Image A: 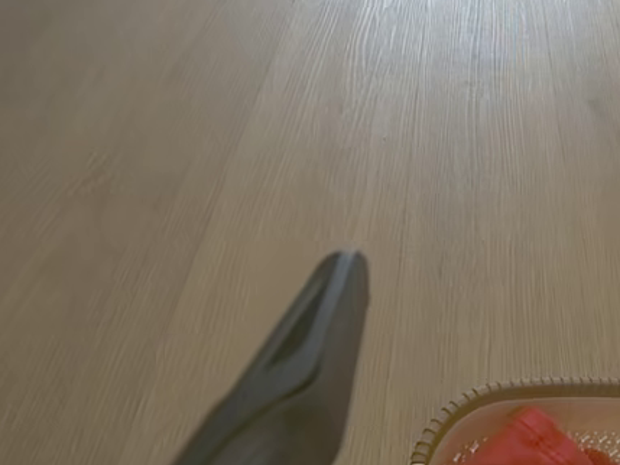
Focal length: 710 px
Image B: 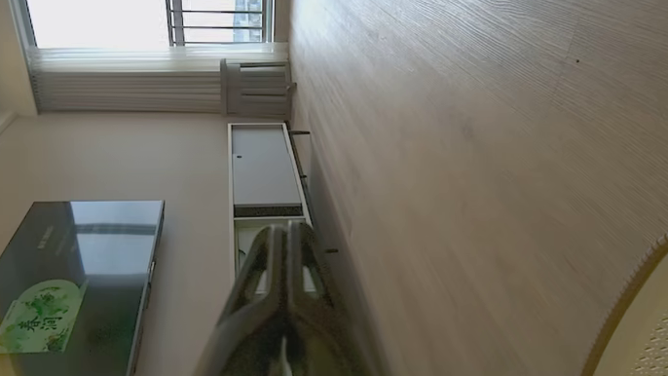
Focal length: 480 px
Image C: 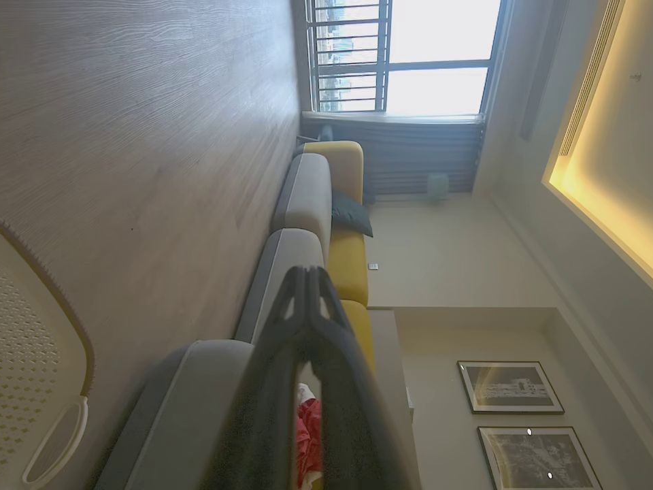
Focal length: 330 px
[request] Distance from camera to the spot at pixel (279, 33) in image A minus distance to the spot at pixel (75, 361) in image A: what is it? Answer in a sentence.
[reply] Seen from the camera, the spot at pixel (279, 33) in image A lies further off than the spot at pixel (75, 361) in image A by about 332 millimeters.
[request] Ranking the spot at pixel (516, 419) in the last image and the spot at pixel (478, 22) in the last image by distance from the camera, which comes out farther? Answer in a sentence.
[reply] Of the spot at pixel (516, 419) in the last image and the spot at pixel (478, 22) in the last image, the one farther from the camera is the spot at pixel (478, 22) in the last image.
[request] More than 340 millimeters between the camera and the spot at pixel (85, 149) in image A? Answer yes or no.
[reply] yes
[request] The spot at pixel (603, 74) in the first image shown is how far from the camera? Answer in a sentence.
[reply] The estimated depth of the spot at pixel (603, 74) in the first image shown from the camera is 939 millimeters.
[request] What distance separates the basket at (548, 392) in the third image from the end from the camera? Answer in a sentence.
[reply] The depth of the basket at (548, 392) in the third image from the end is 427 millimeters.
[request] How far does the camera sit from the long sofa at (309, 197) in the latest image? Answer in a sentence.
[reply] The long sofa at (309, 197) in the latest image sits 2266 millimeters from the camera.
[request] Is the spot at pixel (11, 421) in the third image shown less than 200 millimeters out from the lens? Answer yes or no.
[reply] no
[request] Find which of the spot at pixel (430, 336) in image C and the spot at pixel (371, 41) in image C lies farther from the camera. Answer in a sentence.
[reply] Depth comparison of the spot at pixel (430, 336) in image C and the spot at pixel (371, 41) in image C: the farther is the spot at pixel (371, 41) in image C.
